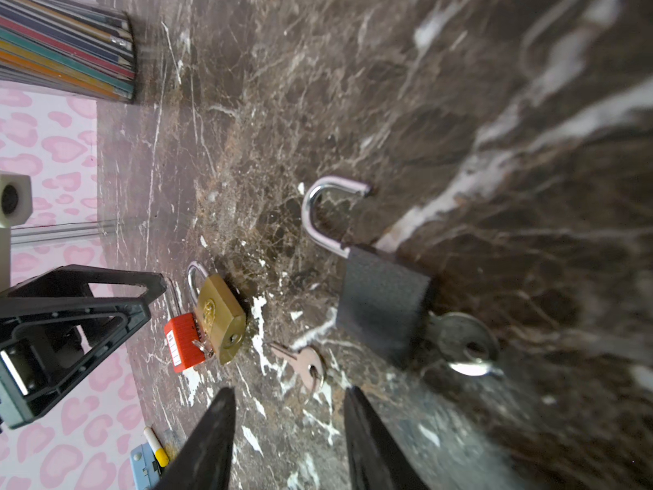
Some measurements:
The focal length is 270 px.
(1) When rendering a z-buffer whose values increase with distance from the camera, which has the larger value, the dark padlock at (388, 291) or the key at (304, 361)?
A) the dark padlock
B) the key
Solution: B
(2) To drag the brass padlock at (220, 313) away from the dark padlock at (388, 291), should I pull it leftward in the picture?
A) yes
B) no
Solution: A
(3) If a robot wrongly reported which side of the dark padlock at (388, 291) the brass padlock at (220, 313) is on, what did it report, right or left?
A) left
B) right
Solution: B
